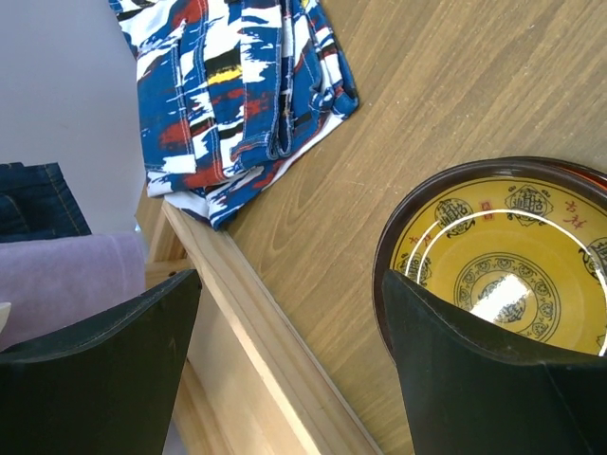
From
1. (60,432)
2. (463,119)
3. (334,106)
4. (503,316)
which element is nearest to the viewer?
(60,432)

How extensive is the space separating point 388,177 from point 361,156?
0.101 feet

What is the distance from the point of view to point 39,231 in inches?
14.58

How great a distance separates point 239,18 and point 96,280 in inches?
10.56

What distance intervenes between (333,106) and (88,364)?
0.873 ft

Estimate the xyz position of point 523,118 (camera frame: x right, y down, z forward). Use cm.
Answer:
(12.5, -6.5, 21.1)

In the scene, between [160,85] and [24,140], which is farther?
[24,140]

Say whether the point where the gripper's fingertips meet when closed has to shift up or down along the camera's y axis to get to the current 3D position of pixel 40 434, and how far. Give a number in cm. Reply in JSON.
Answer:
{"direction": "down", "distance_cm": 1.7}

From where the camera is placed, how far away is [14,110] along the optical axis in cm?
45.9

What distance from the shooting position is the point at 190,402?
1.625ft

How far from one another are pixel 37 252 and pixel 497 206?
13.61 inches

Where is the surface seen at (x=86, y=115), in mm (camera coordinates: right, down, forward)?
(-303, -162, 508)

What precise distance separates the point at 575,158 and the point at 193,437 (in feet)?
1.62

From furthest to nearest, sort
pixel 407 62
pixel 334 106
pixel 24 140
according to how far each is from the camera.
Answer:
1. pixel 24 140
2. pixel 334 106
3. pixel 407 62

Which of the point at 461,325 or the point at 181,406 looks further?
the point at 181,406

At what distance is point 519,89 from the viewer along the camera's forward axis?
0.21 metres

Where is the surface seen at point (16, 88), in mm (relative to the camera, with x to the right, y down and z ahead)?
(-349, -173, 444)

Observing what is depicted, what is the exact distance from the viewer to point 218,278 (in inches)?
14.94

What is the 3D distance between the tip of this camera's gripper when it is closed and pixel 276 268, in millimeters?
238

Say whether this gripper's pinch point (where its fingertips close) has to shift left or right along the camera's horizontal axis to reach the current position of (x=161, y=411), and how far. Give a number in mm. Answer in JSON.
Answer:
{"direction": "left", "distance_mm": 38}

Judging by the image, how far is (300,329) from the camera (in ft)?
1.20

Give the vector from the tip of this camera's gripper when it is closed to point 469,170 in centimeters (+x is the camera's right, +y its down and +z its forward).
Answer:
(9.5, -5.2, 5.1)

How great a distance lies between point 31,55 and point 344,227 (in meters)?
0.42

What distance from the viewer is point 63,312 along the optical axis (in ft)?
1.01

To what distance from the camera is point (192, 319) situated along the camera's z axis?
0.470 ft

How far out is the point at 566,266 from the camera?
7.12 inches
